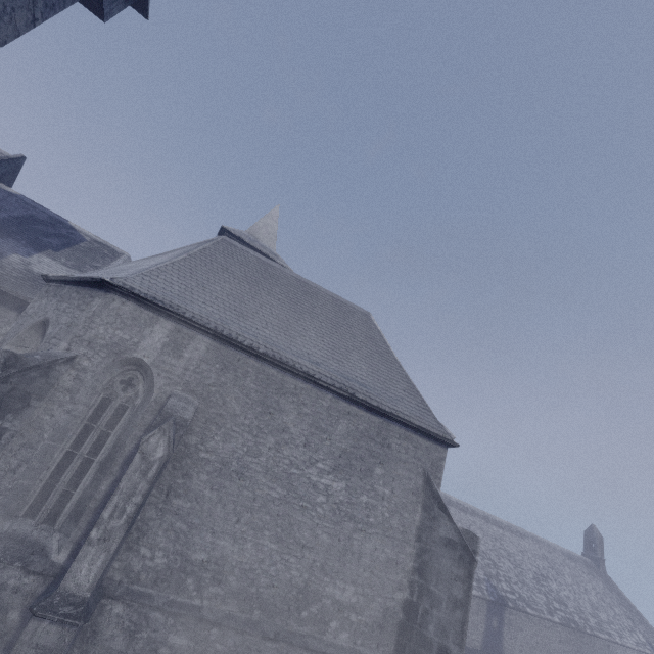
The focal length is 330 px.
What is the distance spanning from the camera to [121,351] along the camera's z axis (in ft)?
24.7

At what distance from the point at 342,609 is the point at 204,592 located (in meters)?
3.07

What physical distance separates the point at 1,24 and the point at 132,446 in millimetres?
9170

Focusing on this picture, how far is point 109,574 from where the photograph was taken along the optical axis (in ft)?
20.4

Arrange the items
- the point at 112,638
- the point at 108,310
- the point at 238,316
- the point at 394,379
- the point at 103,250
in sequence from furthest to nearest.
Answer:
the point at 103,250 → the point at 394,379 → the point at 238,316 → the point at 108,310 → the point at 112,638

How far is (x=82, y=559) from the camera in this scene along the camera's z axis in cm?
529

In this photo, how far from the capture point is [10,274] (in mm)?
11039

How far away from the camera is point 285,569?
7207 mm

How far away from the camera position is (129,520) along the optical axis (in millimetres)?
5664

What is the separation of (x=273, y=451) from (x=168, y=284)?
5241 mm

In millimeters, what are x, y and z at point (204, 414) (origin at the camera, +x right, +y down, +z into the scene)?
(-2866, 2051, 7676)

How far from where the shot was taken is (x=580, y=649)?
25922 mm

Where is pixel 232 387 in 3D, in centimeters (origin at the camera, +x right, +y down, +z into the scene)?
(-233, 150, 807)

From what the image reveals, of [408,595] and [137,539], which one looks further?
[408,595]

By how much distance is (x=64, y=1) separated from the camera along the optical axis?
305 inches

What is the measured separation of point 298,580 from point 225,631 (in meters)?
1.63

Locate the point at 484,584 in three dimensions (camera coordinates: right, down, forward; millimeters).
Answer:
(11422, 18592, 23656)

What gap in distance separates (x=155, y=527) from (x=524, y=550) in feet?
125

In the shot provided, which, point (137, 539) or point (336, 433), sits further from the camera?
point (336, 433)

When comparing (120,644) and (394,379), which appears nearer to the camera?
(120,644)

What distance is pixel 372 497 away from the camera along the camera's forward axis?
27.4ft

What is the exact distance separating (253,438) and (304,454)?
4.28 feet

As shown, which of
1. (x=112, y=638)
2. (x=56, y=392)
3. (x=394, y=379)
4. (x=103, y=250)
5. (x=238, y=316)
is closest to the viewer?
(x=112, y=638)
